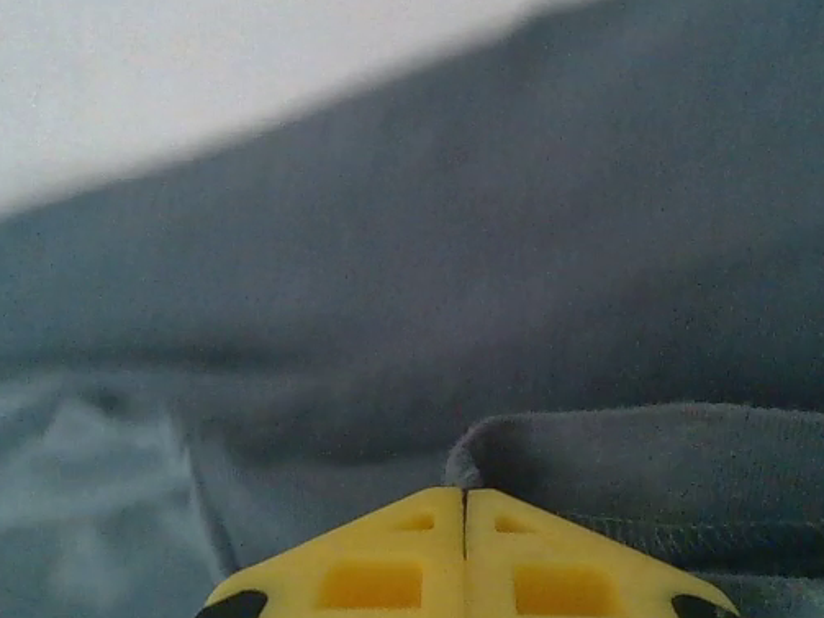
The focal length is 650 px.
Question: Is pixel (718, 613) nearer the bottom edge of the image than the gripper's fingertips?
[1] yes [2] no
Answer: 1

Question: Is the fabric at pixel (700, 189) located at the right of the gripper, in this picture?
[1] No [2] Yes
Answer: 2

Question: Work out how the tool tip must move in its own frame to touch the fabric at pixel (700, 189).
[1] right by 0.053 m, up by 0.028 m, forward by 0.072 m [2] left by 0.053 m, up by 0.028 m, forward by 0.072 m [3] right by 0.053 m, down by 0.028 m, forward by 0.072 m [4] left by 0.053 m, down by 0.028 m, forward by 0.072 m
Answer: 1

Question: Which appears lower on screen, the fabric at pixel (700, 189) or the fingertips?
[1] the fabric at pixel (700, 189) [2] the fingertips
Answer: 2

